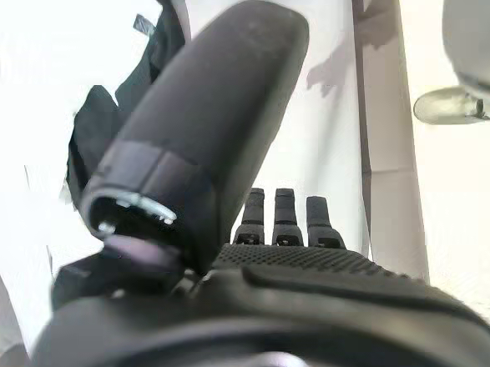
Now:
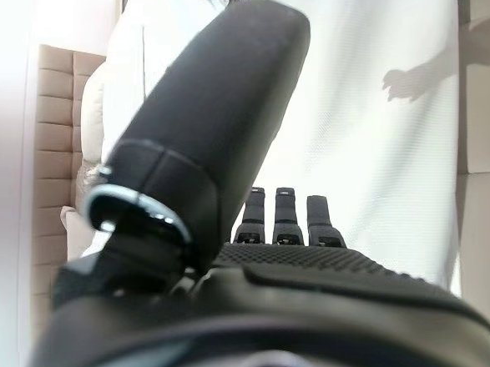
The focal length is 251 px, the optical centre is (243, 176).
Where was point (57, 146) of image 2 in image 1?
out of view
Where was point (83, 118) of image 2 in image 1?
out of view
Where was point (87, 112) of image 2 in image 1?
out of view
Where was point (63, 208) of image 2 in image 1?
out of view
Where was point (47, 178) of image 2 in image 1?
out of view
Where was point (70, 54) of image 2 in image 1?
out of view
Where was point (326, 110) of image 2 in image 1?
hidden
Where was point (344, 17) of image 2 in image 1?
hidden
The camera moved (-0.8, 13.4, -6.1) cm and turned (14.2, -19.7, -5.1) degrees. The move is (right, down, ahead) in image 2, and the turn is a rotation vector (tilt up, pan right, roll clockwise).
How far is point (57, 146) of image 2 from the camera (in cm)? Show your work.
Match in image 1: out of view, so can't triangulate
Depth by eye ~ 196.0 cm
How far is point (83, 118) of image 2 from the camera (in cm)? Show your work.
Match in image 1: out of view, so can't triangulate
Depth by eye ~ 192.1 cm
